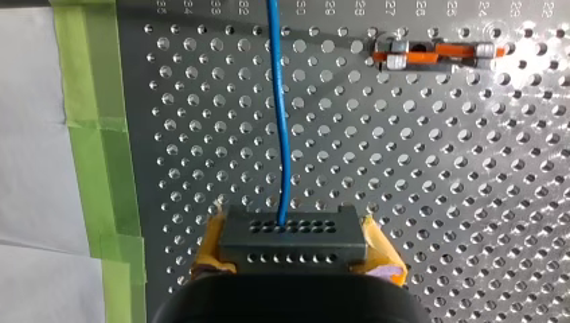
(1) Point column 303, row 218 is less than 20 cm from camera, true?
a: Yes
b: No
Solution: a: Yes
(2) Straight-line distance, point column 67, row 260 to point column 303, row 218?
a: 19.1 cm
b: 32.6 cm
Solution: b: 32.6 cm
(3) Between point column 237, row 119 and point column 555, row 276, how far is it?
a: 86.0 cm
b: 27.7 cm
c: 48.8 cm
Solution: b: 27.7 cm
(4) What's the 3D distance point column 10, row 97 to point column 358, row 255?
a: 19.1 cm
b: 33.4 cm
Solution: b: 33.4 cm
